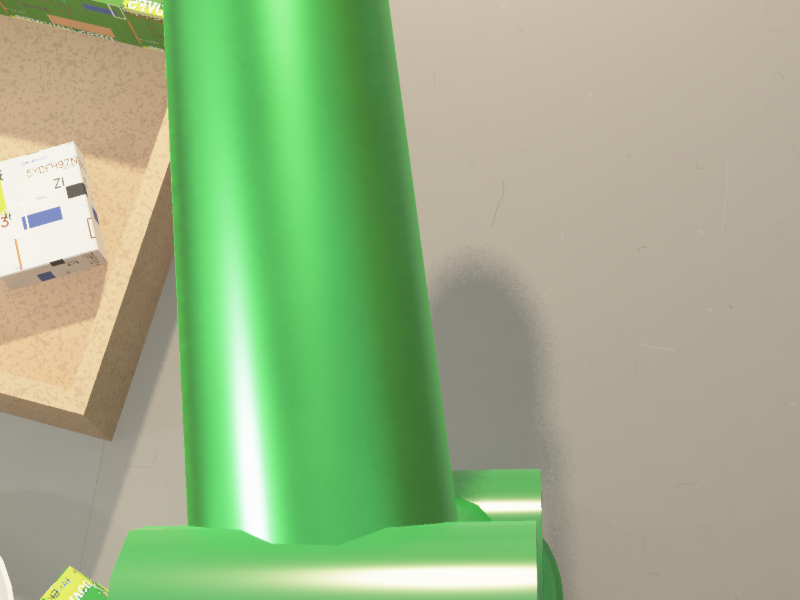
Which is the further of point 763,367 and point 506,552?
point 763,367

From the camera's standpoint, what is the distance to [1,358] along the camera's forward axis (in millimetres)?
1219

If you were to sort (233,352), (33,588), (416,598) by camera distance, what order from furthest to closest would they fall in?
(33,588)
(233,352)
(416,598)

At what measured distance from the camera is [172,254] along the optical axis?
1231 mm

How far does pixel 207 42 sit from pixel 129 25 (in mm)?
689

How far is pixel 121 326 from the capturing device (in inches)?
45.63

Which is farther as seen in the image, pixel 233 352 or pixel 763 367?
pixel 763 367

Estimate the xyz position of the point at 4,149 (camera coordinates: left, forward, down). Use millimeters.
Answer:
(275, 1264, -105)

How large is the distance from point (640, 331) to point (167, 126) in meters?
0.336

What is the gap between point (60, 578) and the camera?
1000 millimetres

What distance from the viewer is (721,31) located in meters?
1.250

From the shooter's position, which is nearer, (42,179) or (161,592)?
(161,592)

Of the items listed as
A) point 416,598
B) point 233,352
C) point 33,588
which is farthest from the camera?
point 33,588

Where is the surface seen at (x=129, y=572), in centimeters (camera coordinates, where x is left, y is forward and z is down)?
(6.9, 46.5, 7.0)

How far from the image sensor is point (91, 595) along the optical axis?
996mm

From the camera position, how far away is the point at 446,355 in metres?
1.198

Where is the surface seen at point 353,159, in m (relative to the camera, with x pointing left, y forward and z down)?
(0.014, 0.545, -0.042)

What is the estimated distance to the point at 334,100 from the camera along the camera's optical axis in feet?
1.821

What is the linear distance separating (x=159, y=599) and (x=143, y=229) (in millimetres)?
719

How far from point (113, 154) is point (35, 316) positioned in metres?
0.125

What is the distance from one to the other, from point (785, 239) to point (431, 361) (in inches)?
28.11

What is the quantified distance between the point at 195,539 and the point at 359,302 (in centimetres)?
8.4

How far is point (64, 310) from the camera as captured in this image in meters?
1.225
